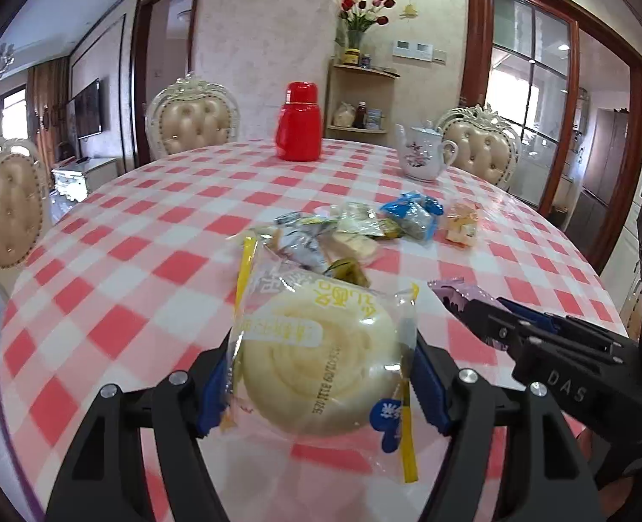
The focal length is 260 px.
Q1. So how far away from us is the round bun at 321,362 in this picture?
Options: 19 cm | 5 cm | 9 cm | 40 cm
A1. 9 cm

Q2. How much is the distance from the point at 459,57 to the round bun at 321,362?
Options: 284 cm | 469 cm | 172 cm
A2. 172 cm

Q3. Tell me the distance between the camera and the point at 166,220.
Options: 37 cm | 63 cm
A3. 37 cm

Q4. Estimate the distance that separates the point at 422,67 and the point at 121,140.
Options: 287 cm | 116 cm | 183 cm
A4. 287 cm

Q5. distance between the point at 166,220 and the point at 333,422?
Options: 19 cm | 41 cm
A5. 41 cm

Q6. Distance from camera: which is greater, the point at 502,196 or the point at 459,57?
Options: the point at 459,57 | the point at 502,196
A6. the point at 459,57

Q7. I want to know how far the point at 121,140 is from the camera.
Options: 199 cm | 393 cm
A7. 199 cm

